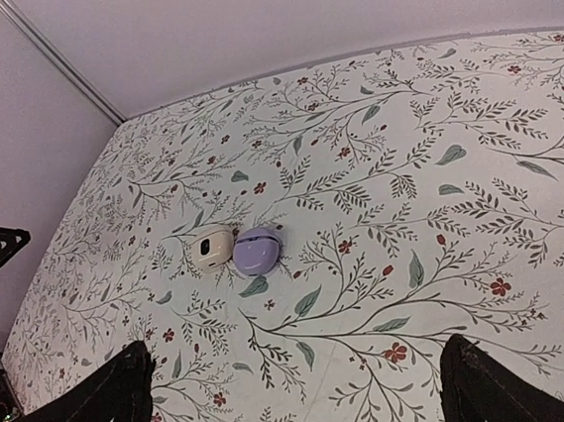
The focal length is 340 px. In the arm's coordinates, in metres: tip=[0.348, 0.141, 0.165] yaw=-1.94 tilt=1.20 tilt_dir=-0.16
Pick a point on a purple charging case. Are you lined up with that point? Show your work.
Purple charging case: pixel (256, 249)
Where the gripper would land, going straight down: (402, 391)
Gap right in the image ≈ -0.111 m
Gap up in the image ≈ 0.141 m
Image right, in the arm's axes = (cos(yaw), sin(yaw)) = (cos(-1.94), sin(-1.94)) = (-0.361, -0.933)
Image up, in the arm's axes = (-sin(yaw), cos(yaw)) = (0.933, -0.361)
Move = gap right × image right + gap up × image up = -0.111 × (-0.361, -0.933) + 0.141 × (0.933, -0.361) = (0.172, 0.053) m
Target = tip + move = (0.348, 0.141) + (0.172, 0.053) = (0.520, 0.194) m
Distance to move = √(0.172² + 0.053²) = 0.180 m
Lined up (within 0.02 m)? 0.180 ≥ 0.02, so no
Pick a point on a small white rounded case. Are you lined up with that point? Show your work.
Small white rounded case: pixel (212, 247)
Where the gripper would land, going straight down: (402, 391)
Gap right in the image ≈ -0.166 m
Gap up in the image ≈ 0.158 m
Image right, in the arm's axes = (cos(yaw), sin(yaw)) = (cos(-1.94), sin(-1.94)) = (-0.361, -0.933)
Image up, in the arm's axes = (-sin(yaw), cos(yaw)) = (0.933, -0.361)
Move = gap right × image right + gap up × image up = -0.166 × (-0.361, -0.933) + 0.158 × (0.933, -0.361) = (0.207, 0.098) m
Target = tip + move = (0.348, 0.141) + (0.207, 0.098) = (0.555, 0.239) m
Distance to move = √(0.207² + 0.098²) = 0.229 m
Lined up (within 0.02 m)? 0.229 ≥ 0.02, so no
